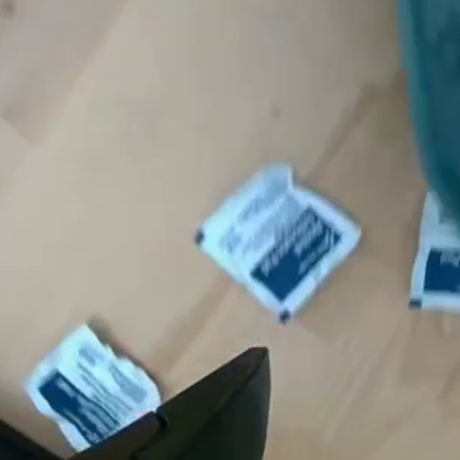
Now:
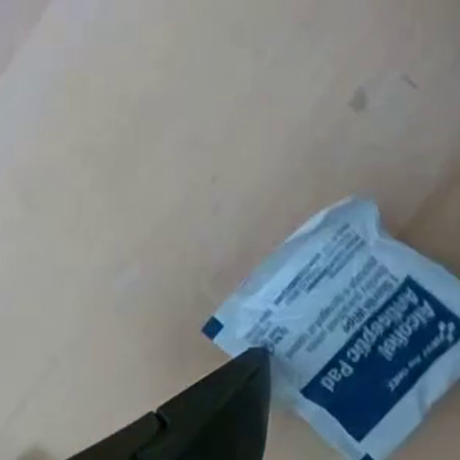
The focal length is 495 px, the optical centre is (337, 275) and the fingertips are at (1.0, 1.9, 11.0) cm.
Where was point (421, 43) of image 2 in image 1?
[307, 78]
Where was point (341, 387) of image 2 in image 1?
[272, 272]
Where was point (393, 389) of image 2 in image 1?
[300, 272]
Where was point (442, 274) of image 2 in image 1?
[327, 206]
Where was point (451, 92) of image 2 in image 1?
[326, 105]
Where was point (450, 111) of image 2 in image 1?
[326, 116]
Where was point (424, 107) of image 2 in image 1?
[312, 114]
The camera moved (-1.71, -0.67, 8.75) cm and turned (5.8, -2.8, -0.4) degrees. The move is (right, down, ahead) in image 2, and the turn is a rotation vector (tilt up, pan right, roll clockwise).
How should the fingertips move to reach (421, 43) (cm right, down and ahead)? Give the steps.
In image 1: (307, 78)
Lens distortion: small
Corrected for the turn = (307, 78) rotated by (-5.8, 2.8, 0.4) degrees = (333, 134)
Shift in y = 134 − 43 = 91 px
Pixels from centre = 134 − 275 = -141 px
Depth = (focal length × move down − pixels from centre × move ahead) ÷ shift = (495 × (-0.67) − (-141) × 8.75) ÷ 91 = (-331.65 − (-1233.75)) ÷ 91 = 902.1 ÷ 91 = 9.9 cm
Right of the camera = (x − centre x) × depth ÷ focal length = (421 − 337) × 9.9 ÷ 495 = 1.7 cm
Down from the camera = (y − centre y) × depth ÷ focal length = (43 − 275) × 9.9 ÷ 495 = -4.6 cm
Offset = (right, down, depth) − fingertips = (1.7, -4.6, 9.9) − (1.0, 1.9, 11.0) = (0.7, -6.5, -1.1) cm
Between the fingers? no
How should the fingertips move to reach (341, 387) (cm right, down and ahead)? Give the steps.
In image 1: (272, 272)
Lens distortion: small
Corrected for the turn = (272, 272) rotated by (-5.8, 2.8, 0.4) degrees = (296, 322)
Shift in y = 322 − 387 = -65 px
Pixels from centre = 322 − 275 = 47 px
Depth = (focal length × move down − pixels from centre × move ahead) ÷ shift = (495 × (-0.67) − 47 × 8.75) ÷ (-65) = (-331.65 − 411.25) ÷ (-65) = -742.9 ÷ (-65) = 11.4 cm
Right of the camera = (x − centre x) × depth ÷ focal length = (341 − 337) × 11.4 ÷ 495 = 0.1 cm
Down from the camera = (y − centre y) × depth ÷ focal length = (387 − 275) × 11.4 ÷ 495 = 2.6 cm
Offset = (right, down, depth) − fingertips = (0.1, 2.6, 11.4) − (1.0, 1.9, 11.0) = (-0.9, 0.7, 0.4) cm
Between the fingers? yes
